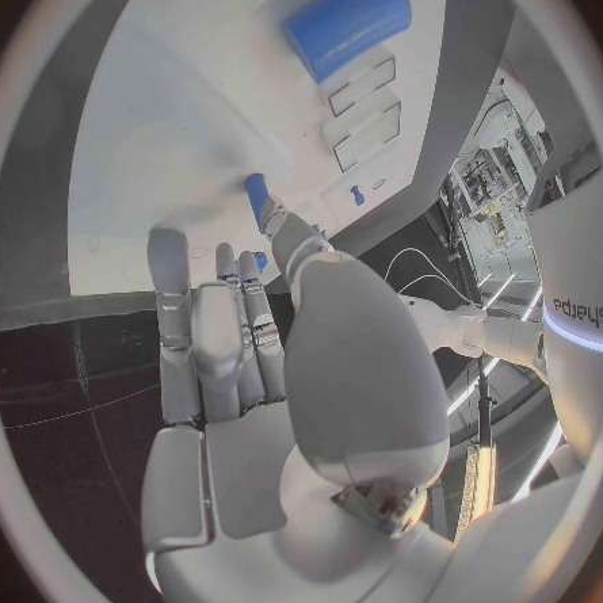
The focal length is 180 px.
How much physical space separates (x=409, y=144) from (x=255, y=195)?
0.710 feet

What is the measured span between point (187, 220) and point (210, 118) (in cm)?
8.7

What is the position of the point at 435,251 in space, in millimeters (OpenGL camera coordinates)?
(572, 166, -646)

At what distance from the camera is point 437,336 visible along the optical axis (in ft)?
1.19

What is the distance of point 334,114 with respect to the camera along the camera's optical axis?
10.6cm

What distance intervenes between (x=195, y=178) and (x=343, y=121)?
0.389ft

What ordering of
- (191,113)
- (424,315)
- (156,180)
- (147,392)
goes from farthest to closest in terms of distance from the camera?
(147,392)
(424,315)
(156,180)
(191,113)

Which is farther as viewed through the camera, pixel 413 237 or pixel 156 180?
pixel 413 237

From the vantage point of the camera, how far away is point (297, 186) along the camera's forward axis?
181 millimetres

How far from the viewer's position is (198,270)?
23.6 cm

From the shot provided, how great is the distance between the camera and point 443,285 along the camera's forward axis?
641 millimetres

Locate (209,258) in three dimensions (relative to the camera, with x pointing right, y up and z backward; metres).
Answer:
(-0.124, 0.046, -0.225)

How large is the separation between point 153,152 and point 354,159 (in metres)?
0.16

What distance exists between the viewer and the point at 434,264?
0.65m

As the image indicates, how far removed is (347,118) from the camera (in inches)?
4.33

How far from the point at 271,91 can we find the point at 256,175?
0.06 metres

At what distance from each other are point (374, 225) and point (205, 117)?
468mm

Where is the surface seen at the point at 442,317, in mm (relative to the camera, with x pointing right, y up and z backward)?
(347, -35, -373)

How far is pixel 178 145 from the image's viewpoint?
0.08 metres

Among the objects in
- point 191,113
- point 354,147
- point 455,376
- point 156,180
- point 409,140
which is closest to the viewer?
point 191,113

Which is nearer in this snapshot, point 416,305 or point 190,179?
point 190,179

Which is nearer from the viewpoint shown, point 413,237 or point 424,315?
point 424,315

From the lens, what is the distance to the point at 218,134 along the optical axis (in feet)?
0.31
